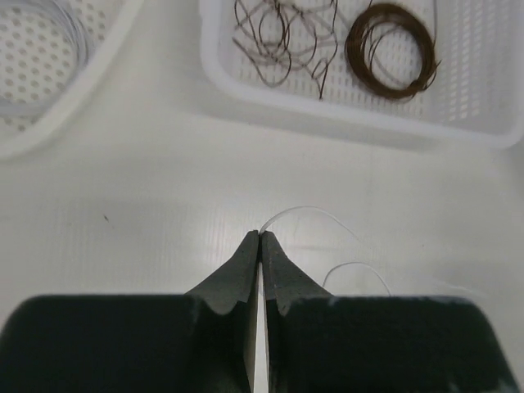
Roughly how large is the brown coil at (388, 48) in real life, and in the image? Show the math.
Real size ≈ 12.6 cm
Edges: (357, 17), (427, 87)
Apparent size = √((427 - 357)² + (87 - 17)²) = 99 px
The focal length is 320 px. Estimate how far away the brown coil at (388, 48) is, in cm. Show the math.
Distance from the camera = focal length × real size / apparent size = 320 × 12.6 / 99 = 40.7 cm
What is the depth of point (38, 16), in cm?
30.7
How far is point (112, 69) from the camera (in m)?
0.326
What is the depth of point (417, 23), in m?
0.416
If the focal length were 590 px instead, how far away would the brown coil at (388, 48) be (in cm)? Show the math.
Distance from the camera = focal length × real size / apparent size = 590 × 12.6 / 99 = 75.1 cm
